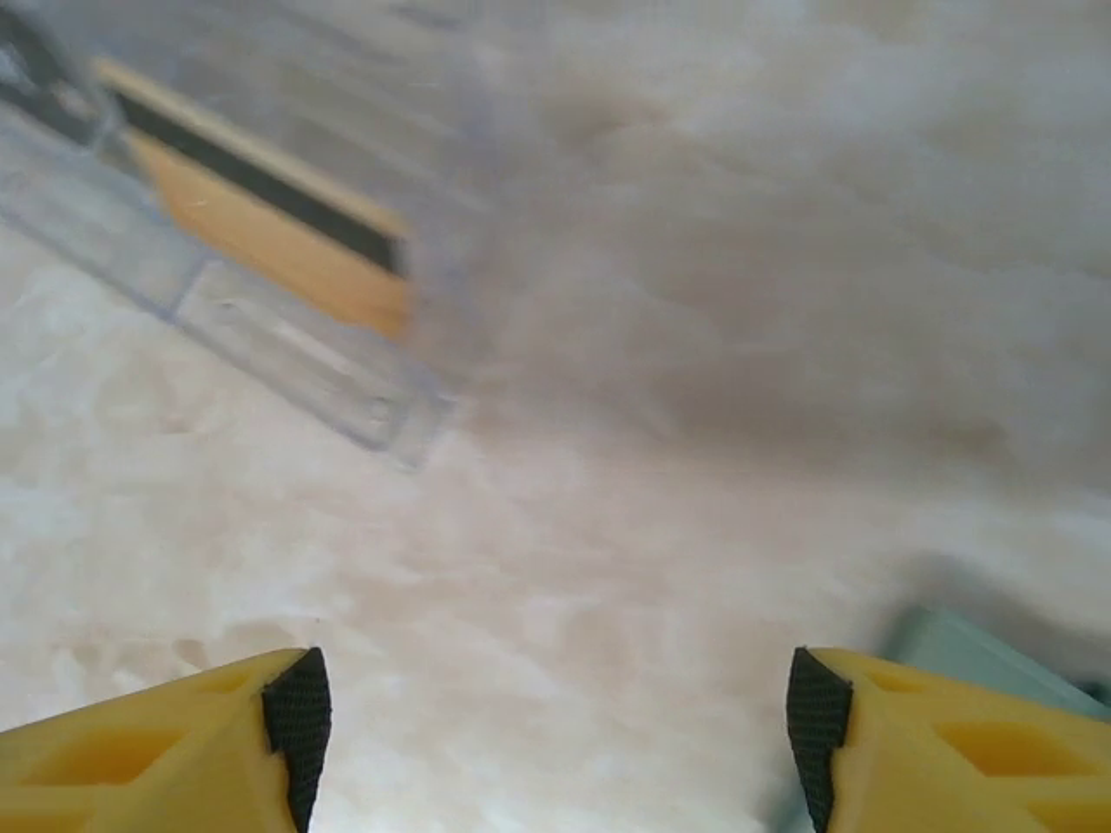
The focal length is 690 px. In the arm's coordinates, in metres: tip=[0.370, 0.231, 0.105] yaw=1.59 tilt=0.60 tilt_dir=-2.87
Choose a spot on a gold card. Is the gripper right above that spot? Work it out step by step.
Gold card: pixel (261, 217)
Spot straight below the gripper: (618, 596)
Offset right in the image ≈ -0.078 m
Offset up in the image ≈ 0.093 m
Image right, in the arm's axes = (cos(yaw), sin(yaw)) = (cos(1.59), sin(1.59)) = (-0.019, 1.000)
Image up, in the arm's axes = (-sin(yaw), cos(yaw)) = (-1.000, -0.019)
Move = offset right × image right + offset up × image up = -0.078 × (-0.019, 1.000) + 0.093 × (-1.000, -0.019) = (-0.092, -0.080) m
Target = tip + move = (0.370, 0.231) + (-0.092, -0.080) = (0.278, 0.151) m
Length of the move = √((-0.092)² + (-0.080)²) = 0.122 m
Lined up (within 0.02 m)? 0.122 ≥ 0.02, so no
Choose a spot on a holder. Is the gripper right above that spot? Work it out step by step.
Holder: pixel (981, 669)
Spot straight below the gripper: (618, 596)
Offset right in the image ≈ 0.091 m
Offset up in the image ≈ -0.017 m
Image right, in the arm's axes = (cos(yaw), sin(yaw)) = (cos(1.59), sin(1.59)) = (-0.019, 1.000)
Image up, in the arm's axes = (-sin(yaw), cos(yaw)) = (-1.000, -0.019)
Move = offset right × image right + offset up × image up = 0.091 × (-0.019, 1.000) + (-0.017) × (-1.000, -0.019) = (0.015, 0.091) m
Target = tip + move = (0.370, 0.231) + (0.015, 0.091) = (0.385, 0.322) m
Length of the move = √(0.015² + 0.091²) = 0.092 m
Lined up (within 0.02 m)? 0.092 ≥ 0.02, so no
